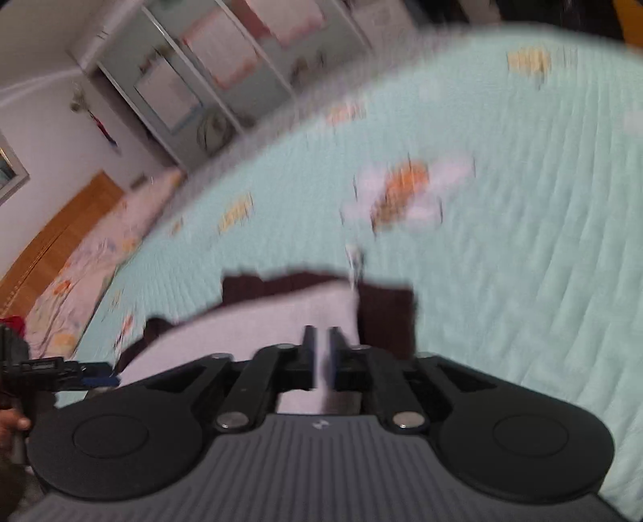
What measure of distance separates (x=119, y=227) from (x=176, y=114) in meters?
1.455

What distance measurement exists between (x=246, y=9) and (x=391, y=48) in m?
1.334

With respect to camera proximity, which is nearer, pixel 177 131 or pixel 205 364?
pixel 205 364

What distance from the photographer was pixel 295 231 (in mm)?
341

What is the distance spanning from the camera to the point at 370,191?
30.5 cm

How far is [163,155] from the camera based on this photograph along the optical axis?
7.939 feet

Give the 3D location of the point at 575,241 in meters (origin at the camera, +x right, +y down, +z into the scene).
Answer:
(0.150, -0.012, 0.130)

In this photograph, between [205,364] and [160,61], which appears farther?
[160,61]

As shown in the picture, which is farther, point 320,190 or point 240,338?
point 320,190

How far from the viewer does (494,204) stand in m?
0.190

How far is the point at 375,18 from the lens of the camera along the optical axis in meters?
1.608

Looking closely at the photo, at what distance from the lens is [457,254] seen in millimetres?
184

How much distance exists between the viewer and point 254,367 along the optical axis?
0.077m

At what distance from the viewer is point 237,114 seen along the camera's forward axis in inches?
85.92

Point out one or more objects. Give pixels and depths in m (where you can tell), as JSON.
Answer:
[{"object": "wooden headboard", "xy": [60, 229]}, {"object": "patterned pillow", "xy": [92, 261], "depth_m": 1.046}, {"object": "drawstring", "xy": [353, 261], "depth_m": 0.243}, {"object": "garment", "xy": [386, 317], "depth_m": 0.169}]

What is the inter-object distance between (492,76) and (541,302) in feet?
1.277

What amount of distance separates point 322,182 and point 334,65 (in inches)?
79.64

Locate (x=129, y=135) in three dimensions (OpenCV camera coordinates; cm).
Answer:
(-173.4, -113.7, 212.6)
